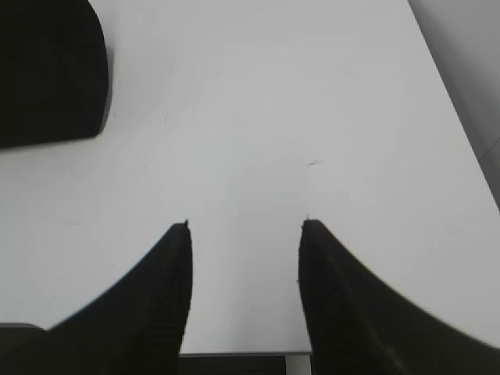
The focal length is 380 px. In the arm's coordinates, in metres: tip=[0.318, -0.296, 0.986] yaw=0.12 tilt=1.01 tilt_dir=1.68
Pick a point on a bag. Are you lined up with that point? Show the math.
Bag: pixel (47, 70)
Spot straight below the gripper: (241, 357)
Offset right in the picture ≈ -0.171 m
Offset up in the picture ≈ 0.223 m
Picture right, in the arm's axes = (cos(yaw), sin(yaw)) = (cos(0.12), sin(0.12)) = (0.993, 0.120)
Picture up, in the arm's axes = (-sin(yaw), cos(yaw)) = (-0.120, 0.993)
Move = offset right × picture right + offset up × picture up = -0.171 × (0.993, 0.120) + 0.223 × (-0.120, 0.993) = (-0.197, 0.201) m
Goal = tip + move = (0.318, -0.296) + (-0.197, 0.201) = (0.121, -0.095) m
Distance to move = √((-0.197)² + 0.201²) = 0.281 m
Lined up (within 0.02 m)? 0.281 ≥ 0.02, so no
